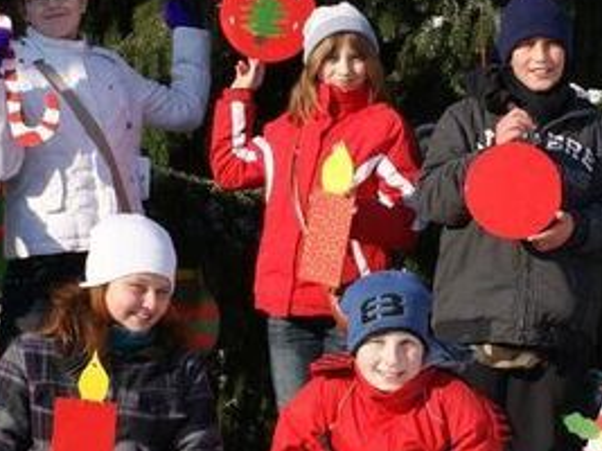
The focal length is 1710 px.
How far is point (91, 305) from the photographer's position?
13.2 feet

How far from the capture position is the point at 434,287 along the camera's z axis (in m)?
4.59

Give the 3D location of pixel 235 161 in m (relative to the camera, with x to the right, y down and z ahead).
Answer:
(-0.18, -0.17, 4.66)

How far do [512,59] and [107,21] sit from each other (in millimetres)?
1556

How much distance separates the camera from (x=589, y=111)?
174 inches

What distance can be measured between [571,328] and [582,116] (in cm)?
55

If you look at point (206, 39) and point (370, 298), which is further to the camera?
point (206, 39)

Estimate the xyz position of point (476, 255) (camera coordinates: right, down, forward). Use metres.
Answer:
(0.45, 0.08, 4.37)

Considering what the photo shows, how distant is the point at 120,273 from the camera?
3.96m

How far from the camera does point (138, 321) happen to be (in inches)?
158

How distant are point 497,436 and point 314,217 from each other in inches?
30.4

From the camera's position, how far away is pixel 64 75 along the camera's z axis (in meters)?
4.51

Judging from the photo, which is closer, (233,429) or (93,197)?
(93,197)

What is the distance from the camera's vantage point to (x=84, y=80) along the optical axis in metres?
4.53

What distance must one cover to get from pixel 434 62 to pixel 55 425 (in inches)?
71.4

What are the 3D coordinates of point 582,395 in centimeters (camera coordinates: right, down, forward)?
(74, 45, 447)

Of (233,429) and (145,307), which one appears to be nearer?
(145,307)

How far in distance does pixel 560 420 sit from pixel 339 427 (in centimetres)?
64

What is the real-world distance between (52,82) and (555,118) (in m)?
1.31

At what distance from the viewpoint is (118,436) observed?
3990 mm

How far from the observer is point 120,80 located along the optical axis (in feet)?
15.1
